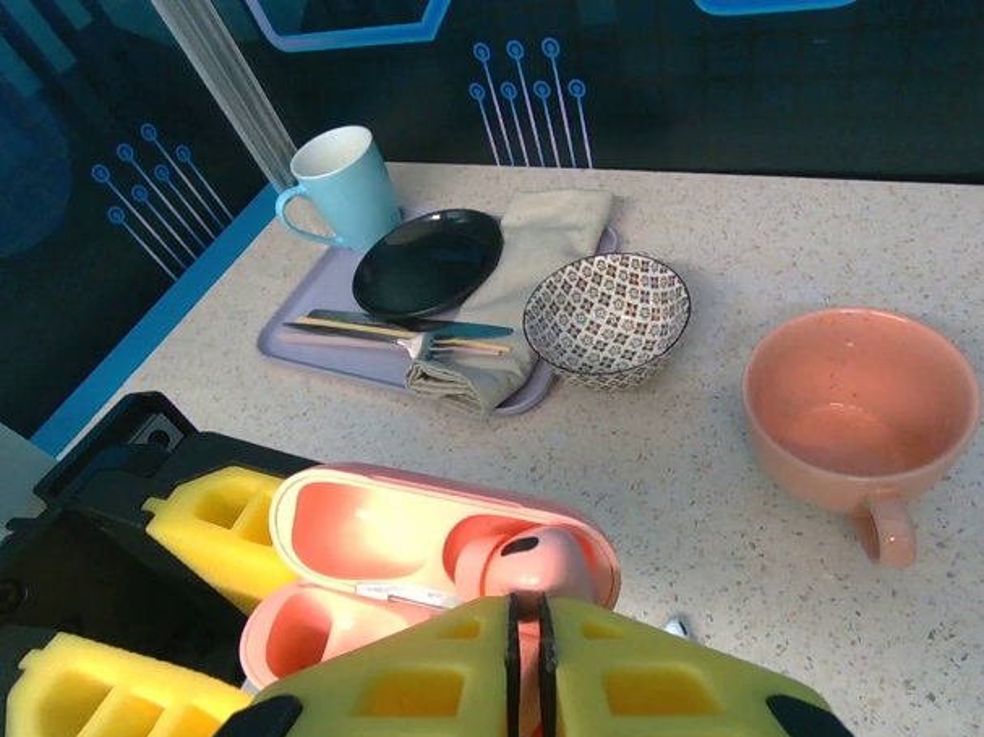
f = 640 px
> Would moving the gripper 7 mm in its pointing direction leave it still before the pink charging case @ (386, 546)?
Yes
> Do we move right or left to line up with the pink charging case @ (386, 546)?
Going by the photo, left.
